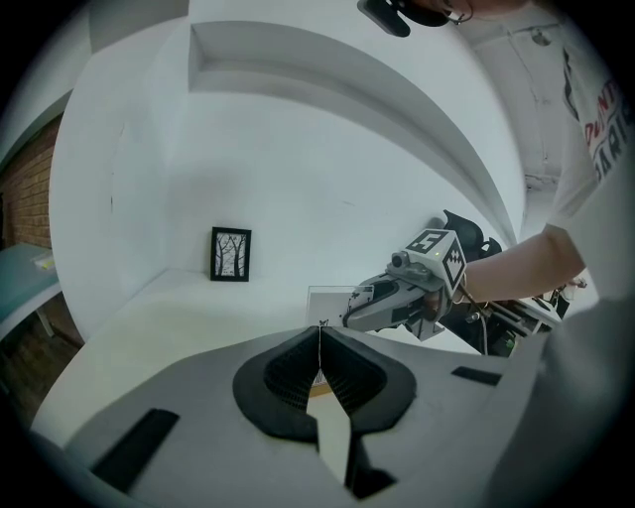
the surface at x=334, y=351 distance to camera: 86 mm
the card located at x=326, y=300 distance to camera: 160 mm
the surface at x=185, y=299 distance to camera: 289 mm
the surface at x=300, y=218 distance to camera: 452 mm
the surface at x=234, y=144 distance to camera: 331 mm
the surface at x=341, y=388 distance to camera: 77 mm
